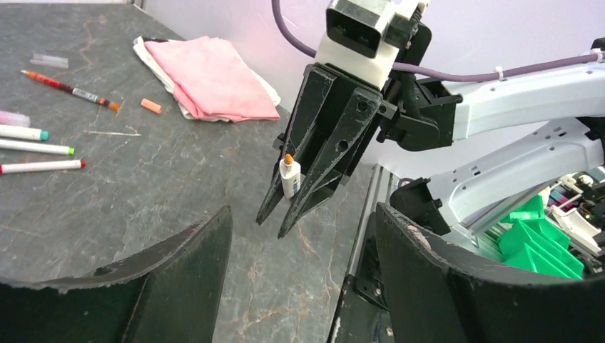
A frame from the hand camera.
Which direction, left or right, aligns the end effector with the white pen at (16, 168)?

left

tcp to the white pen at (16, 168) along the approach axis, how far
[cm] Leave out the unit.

13.0

